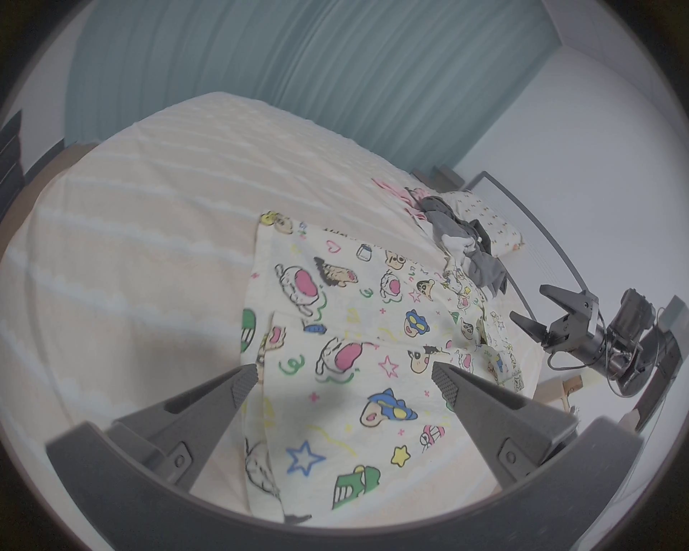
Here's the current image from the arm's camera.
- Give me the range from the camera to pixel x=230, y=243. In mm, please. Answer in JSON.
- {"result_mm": 182}
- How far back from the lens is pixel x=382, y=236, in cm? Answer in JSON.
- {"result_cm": 36.5}
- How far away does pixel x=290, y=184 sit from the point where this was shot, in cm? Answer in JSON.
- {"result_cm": 31.0}
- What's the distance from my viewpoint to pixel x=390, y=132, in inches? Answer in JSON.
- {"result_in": 46.8}
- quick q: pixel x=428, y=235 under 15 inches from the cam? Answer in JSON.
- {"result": false}
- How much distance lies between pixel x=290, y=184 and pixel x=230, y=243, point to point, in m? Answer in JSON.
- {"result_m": 0.183}
